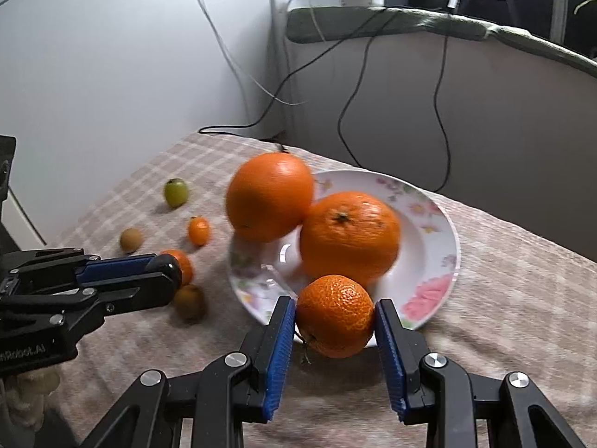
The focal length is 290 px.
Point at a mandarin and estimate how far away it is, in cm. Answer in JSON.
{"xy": [335, 315], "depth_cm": 11.4}
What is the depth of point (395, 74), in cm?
48.0
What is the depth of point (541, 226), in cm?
49.5
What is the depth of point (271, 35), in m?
0.547
